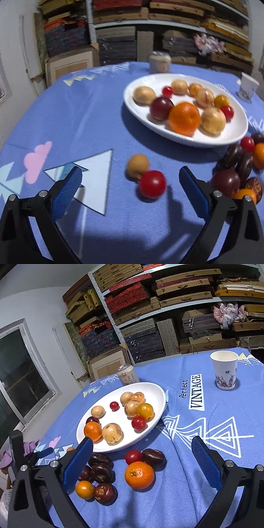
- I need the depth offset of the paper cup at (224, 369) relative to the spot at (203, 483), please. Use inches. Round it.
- 4 in
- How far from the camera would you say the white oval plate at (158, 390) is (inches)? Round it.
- 13 in
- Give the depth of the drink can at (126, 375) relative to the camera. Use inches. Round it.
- 17 in
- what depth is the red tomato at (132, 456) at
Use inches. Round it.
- 8 in
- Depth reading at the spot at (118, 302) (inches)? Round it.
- 39 in
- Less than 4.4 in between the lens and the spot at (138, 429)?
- no
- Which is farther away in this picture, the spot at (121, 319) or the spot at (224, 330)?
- the spot at (121, 319)
